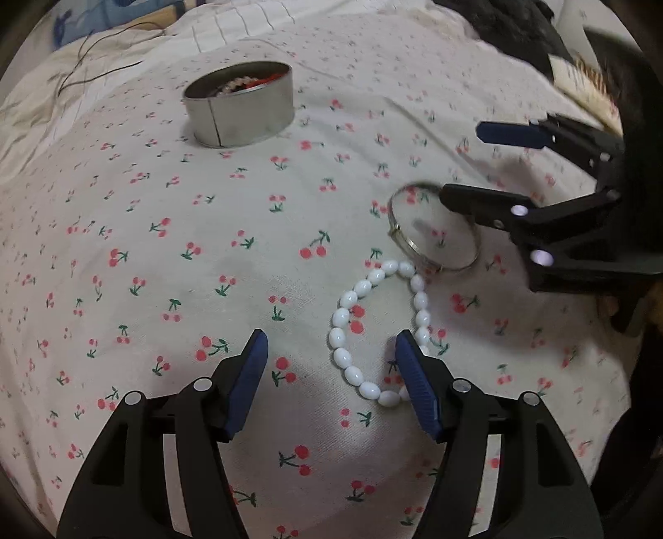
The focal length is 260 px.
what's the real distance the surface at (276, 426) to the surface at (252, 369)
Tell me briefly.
Roughly 33 millimeters in a straight line.
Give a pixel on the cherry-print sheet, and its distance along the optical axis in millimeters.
(165, 257), 128 millimeters
